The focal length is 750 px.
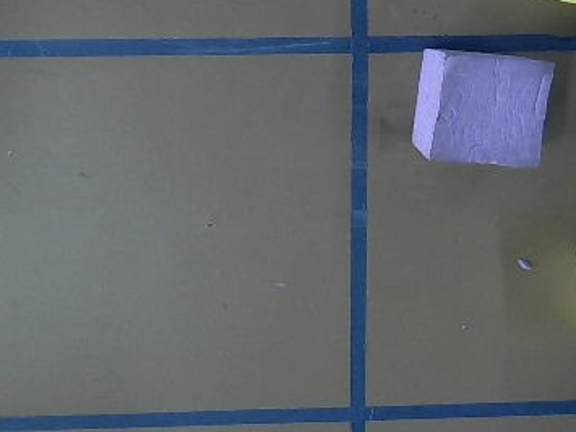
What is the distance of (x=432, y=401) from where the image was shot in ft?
1.63

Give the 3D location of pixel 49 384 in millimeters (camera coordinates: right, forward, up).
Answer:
(-151, 497, -107)

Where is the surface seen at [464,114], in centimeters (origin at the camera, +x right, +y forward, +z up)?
(9.4, 39.2, 5.4)

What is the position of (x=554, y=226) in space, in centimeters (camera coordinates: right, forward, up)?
(16.8, 46.5, -0.7)

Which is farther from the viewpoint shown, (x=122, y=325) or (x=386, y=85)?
(x=122, y=325)

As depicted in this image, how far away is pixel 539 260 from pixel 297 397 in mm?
179

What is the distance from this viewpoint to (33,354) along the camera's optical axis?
0.49 m

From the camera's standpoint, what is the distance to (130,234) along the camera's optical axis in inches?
18.55

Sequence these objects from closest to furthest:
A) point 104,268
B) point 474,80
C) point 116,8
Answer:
1. point 474,80
2. point 116,8
3. point 104,268

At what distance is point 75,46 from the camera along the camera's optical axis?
443mm

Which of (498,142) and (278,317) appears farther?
(278,317)

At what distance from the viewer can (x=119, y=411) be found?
501 millimetres

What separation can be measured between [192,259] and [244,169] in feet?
0.21

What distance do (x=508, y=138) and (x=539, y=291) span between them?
129mm

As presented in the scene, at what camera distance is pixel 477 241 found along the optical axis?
0.47 m

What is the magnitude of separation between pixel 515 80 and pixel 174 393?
290mm

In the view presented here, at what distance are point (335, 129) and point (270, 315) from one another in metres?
0.13

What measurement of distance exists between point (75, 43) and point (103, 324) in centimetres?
17.4

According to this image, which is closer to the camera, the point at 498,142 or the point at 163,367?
the point at 498,142

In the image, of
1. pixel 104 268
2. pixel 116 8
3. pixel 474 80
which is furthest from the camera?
pixel 104 268

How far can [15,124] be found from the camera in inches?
17.92

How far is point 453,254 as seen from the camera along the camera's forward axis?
0.47 meters

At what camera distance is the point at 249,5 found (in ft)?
1.43
